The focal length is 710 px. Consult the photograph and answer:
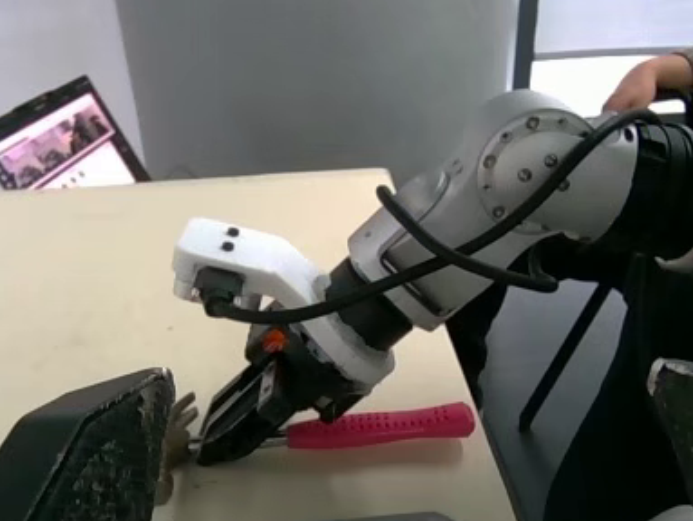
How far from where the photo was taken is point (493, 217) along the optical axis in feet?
0.99

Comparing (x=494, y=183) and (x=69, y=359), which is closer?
(x=494, y=183)

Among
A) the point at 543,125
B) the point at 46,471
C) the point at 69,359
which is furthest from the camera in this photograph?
the point at 69,359

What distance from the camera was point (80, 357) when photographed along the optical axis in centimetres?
45.6

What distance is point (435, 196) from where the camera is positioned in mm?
313

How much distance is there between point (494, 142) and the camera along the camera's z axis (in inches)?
11.59

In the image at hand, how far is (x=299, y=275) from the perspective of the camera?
0.32 meters

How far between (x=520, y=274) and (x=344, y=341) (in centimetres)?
8.4

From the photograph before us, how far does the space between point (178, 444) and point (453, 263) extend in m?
0.18

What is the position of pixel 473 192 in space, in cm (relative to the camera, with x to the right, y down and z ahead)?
(5.4, -2.8, 30.3)

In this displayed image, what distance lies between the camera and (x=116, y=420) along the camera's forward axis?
81 mm

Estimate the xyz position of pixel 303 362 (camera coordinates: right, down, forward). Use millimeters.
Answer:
(-20, 48, 335)

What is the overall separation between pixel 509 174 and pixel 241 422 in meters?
0.17

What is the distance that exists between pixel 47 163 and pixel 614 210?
33.27 inches

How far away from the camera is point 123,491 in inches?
3.16

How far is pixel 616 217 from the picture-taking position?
1.000 ft

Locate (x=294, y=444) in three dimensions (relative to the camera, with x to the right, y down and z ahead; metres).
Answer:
(-0.027, 0.096, 0.367)

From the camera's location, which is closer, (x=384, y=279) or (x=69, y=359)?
(x=384, y=279)

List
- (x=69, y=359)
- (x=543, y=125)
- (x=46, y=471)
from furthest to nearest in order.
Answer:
(x=69, y=359) → (x=543, y=125) → (x=46, y=471)

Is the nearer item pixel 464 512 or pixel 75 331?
pixel 464 512

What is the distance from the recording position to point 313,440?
1.198ft

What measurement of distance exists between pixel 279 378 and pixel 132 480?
253 mm

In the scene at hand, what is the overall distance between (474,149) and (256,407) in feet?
0.51
